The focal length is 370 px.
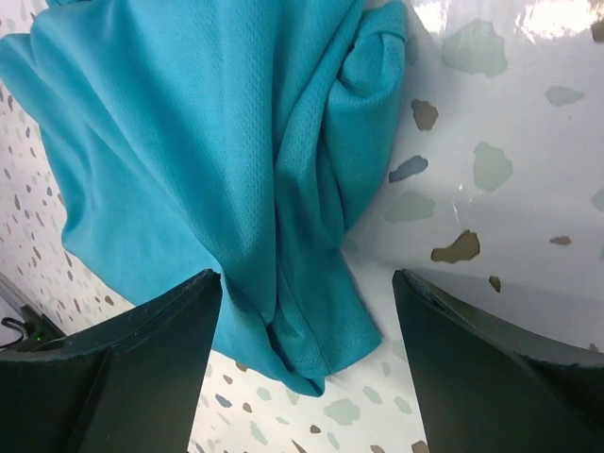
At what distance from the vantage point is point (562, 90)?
100 mm

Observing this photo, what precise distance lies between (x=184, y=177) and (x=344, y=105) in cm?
5.9

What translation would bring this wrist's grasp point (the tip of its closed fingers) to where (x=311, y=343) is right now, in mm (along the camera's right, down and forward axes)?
(2, 30, 10)

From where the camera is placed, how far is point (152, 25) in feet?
0.443

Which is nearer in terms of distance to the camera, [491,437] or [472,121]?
[491,437]

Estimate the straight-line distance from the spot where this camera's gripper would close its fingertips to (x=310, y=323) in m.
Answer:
0.022

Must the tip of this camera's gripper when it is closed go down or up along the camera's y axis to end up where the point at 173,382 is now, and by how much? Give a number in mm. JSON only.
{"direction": "down", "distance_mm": 23}

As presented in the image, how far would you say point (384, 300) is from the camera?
160 mm

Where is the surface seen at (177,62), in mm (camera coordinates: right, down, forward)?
(-46, -59, 129)

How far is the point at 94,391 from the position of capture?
6.4 cm

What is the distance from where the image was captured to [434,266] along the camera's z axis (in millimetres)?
141

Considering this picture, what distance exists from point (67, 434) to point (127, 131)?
106 mm

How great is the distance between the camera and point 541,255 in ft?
0.382

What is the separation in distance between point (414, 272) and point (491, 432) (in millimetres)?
78

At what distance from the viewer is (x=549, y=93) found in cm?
10.1

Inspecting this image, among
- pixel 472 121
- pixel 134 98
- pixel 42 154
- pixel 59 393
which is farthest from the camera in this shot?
pixel 42 154

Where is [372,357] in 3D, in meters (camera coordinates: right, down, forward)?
(0.030, 0.059, 0.176)

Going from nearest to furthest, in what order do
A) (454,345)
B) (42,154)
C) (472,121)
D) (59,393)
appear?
(59,393), (454,345), (472,121), (42,154)

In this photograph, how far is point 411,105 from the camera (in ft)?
0.411

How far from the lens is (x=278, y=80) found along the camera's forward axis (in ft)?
0.367

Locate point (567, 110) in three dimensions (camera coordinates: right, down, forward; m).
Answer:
(0.071, -0.033, 0.100)

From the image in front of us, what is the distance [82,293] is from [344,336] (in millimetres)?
364

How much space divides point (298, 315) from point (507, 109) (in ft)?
0.343

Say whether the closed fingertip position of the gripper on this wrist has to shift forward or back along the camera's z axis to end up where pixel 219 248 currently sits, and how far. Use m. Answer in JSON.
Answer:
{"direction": "back", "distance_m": 0.025}

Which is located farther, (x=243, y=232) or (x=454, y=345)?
(x=243, y=232)

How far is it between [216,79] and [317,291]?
9.0 cm

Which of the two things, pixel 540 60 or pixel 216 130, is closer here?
pixel 540 60
